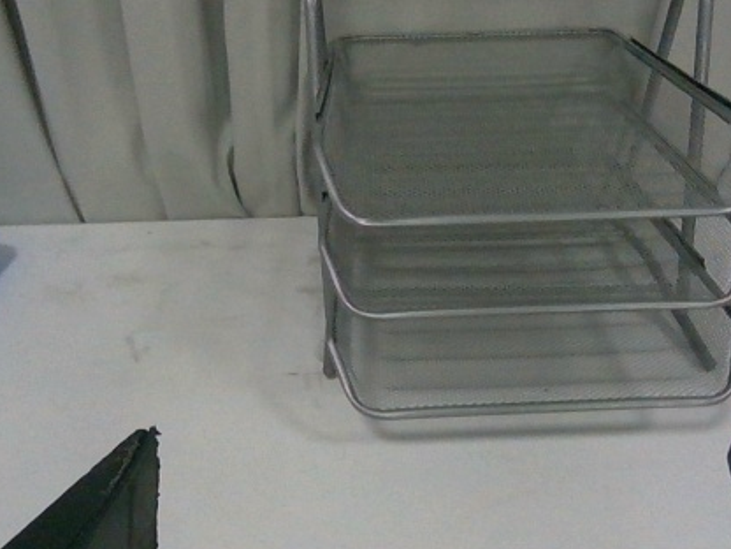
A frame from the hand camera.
<question>Seen from the camera, which is farther off, the spot at (x=269, y=69) or the spot at (x=229, y=474)?</question>
<answer>the spot at (x=269, y=69)</answer>
<question>What is the direct line distance between the spot at (x=176, y=491) and the spot at (x=231, y=387)? Round it.</question>
<answer>0.10 meters</answer>
<question>Which is closer: the spot at (x=231, y=387), the spot at (x=104, y=148)?</question>
<answer>the spot at (x=231, y=387)</answer>
<question>Where along the depth axis is the spot at (x=528, y=500), counting from the camera? Round it.</question>
<answer>0.43 meters</answer>
<question>Tell me how far into the scene the spot at (x=550, y=491) sits, measured from the camera. Round it.</question>
<answer>0.43 meters</answer>
<question>Along the viewing direction, how far away is the spot at (x=176, y=491)? Round it.</question>
<answer>0.44 meters</answer>
<question>Calculate the distance from the spot at (x=528, y=500) to the spot at (x=104, y=148). Round it.</question>
<answer>0.53 meters</answer>
